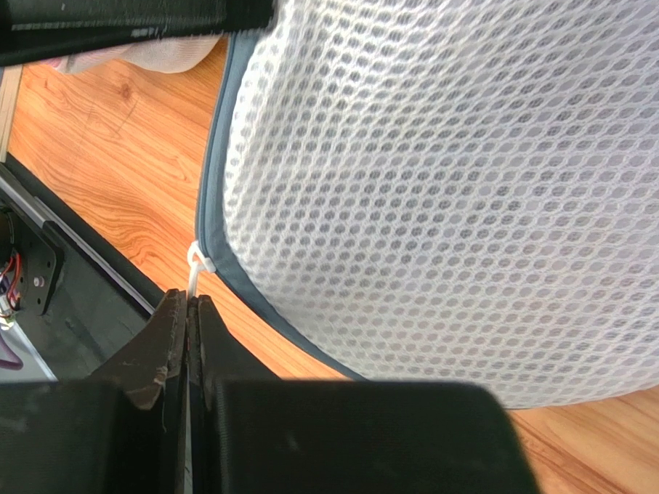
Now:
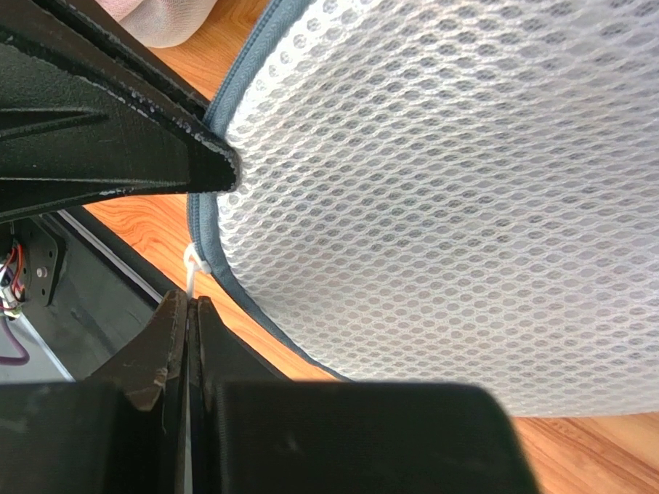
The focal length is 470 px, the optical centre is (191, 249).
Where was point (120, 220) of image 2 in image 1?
[119, 234]
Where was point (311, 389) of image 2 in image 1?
on the gripper
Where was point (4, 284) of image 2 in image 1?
[0, 293]
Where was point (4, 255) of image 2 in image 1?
[2, 263]
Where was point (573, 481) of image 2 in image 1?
hidden
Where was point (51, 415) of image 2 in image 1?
on the gripper
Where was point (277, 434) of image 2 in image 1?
on the gripper
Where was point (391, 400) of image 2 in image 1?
on the gripper
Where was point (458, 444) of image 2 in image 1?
on the gripper
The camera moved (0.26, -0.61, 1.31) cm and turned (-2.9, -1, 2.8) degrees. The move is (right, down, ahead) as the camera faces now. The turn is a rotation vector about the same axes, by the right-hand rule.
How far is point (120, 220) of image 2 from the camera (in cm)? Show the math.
In image 1: (119, 234)
Lens distortion: small
With the camera's turn undone = (119, 234) rotated by (2.9, 1, -2.8) degrees = (126, 214)
Shift in x = 126 - 120 = 6 px, too small to triangulate
Depth by eye: about 36.4 cm
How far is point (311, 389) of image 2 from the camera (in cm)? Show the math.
In image 1: it moves with the camera, so can't triangulate
Depth by eye: about 3.4 cm
